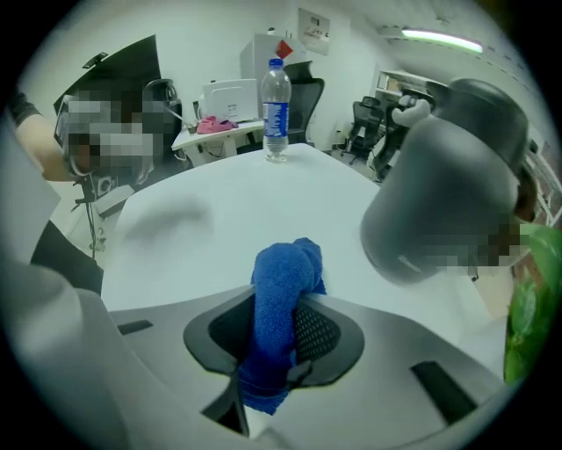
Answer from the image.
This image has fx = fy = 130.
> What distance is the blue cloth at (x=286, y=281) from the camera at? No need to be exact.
I'd estimate 8 cm.
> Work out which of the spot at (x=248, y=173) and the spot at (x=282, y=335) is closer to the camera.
That's the spot at (x=282, y=335).
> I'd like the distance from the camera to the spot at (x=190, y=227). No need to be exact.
19 cm or so.
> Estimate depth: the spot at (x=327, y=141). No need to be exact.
Around 216 cm.
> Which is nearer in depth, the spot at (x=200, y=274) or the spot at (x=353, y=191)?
The spot at (x=200, y=274) is closest.
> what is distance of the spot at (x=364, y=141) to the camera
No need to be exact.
Looks like 173 cm.
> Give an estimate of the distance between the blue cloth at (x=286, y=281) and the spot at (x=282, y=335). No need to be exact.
Roughly 3 cm in a straight line.
